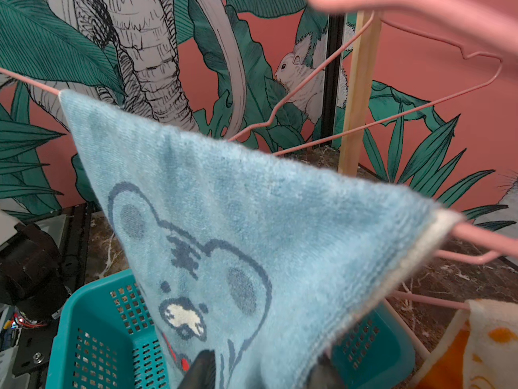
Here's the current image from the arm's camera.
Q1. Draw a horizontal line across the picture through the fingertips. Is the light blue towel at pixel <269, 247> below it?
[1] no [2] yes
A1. 1

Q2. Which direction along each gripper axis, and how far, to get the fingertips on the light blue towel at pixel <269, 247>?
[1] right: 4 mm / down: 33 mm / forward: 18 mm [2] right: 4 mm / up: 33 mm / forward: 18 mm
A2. 2

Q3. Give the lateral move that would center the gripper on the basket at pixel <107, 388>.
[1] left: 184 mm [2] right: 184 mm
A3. 1

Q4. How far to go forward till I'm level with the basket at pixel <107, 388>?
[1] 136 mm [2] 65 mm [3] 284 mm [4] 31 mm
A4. 1

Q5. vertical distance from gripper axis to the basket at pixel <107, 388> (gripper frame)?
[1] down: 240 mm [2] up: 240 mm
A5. 1

